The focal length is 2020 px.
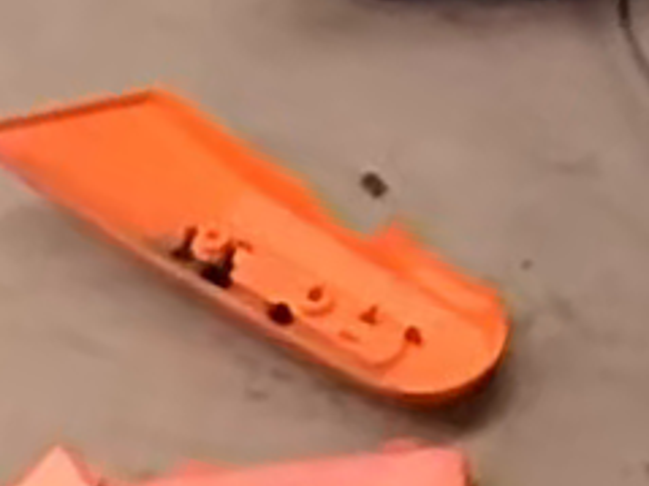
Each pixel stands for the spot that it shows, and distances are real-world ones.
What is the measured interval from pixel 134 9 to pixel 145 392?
1.120 feet

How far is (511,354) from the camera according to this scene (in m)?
1.133

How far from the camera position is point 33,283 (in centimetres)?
120.0

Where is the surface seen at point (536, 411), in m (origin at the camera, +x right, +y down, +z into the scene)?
(0.118, 0.094, 1.119)

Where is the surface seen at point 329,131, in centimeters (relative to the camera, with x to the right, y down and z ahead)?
(0.4, -7.1, 129.1)

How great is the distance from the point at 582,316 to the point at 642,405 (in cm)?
7.4

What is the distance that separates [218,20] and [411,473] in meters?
0.451

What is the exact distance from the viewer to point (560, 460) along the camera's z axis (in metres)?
1.097

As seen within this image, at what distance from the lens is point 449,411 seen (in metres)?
1.111

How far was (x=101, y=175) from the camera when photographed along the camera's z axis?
1.204 m

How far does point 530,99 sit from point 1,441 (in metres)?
0.403

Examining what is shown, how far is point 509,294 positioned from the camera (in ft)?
3.821

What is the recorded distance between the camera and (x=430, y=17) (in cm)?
136.0

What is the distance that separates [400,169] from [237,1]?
208 mm

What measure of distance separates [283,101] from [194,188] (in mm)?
122

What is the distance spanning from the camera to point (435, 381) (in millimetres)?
1122

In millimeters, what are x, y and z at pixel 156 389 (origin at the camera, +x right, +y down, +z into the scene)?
(-95, 84, 1156)

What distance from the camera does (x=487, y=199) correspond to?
1.240m
